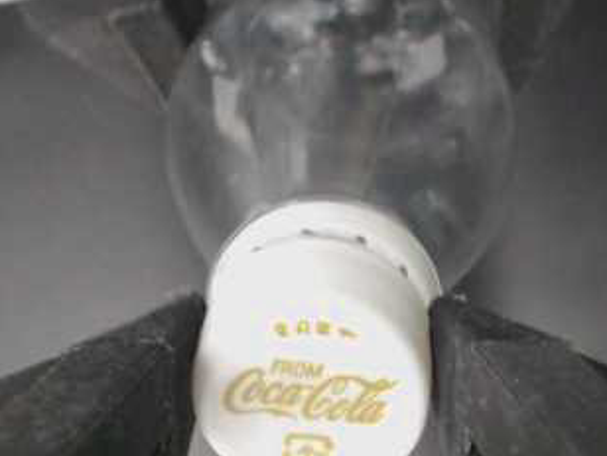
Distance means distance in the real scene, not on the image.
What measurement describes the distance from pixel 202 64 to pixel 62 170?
160mm

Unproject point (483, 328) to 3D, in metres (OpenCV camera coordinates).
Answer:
(0.019, 0.011, 0.136)

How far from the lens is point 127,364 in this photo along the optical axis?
124 mm

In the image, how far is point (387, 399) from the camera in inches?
6.18

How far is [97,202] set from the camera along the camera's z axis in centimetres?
38.1

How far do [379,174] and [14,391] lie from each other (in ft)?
0.32

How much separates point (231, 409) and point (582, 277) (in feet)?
0.77

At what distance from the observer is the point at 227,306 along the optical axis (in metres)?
0.16

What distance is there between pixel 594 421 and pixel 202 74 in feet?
0.45

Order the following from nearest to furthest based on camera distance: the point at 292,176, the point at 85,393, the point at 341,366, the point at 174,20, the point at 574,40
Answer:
the point at 85,393
the point at 341,366
the point at 292,176
the point at 174,20
the point at 574,40

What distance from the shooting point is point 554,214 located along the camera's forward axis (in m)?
0.37

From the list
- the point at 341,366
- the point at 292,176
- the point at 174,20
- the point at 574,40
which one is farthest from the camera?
the point at 574,40

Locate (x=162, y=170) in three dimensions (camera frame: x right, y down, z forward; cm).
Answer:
(-4.1, -1.7, 37.5)

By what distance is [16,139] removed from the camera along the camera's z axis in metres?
0.38

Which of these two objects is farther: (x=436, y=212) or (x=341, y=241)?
(x=436, y=212)

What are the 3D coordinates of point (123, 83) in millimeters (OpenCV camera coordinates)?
(-38, -30, 271)

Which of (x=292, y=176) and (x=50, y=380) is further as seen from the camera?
(x=292, y=176)

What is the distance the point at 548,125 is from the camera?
0.36 metres

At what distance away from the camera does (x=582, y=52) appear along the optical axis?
1.148 feet

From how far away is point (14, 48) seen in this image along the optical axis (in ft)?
1.20

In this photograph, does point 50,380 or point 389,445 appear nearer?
point 50,380

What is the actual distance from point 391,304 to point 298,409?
18mm

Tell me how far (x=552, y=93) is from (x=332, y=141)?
167 millimetres
